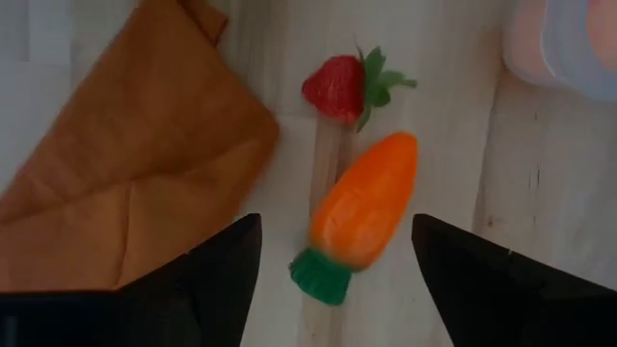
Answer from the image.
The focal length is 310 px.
[request] Please estimate how far the orange toy carrot located at (361, 211) lies from the red strawberry located at (333, 88). Use millimetres. Reply in plain English.
[reply] distance from the orange toy carrot located at (361, 211) to the red strawberry located at (333, 88) is roughly 58 mm
[request] What does the orange toy carrot measure across in millimetres? Reply in plain English.
[reply] The span of the orange toy carrot from edge to edge is 35 mm.
[request] The orange toy carrot — real length in millimetres? Reply in plain English.
[reply] Based on the photo, the length of the orange toy carrot is estimated at 89 mm.
[request] Confirm or deny: the red strawberry is wider than 10 mm.
[reply] yes
[request] Say the depth of the red strawberry. Use millimetres. Reply in plain English.
[reply] The picture puts the red strawberry at a depth of 144 mm.
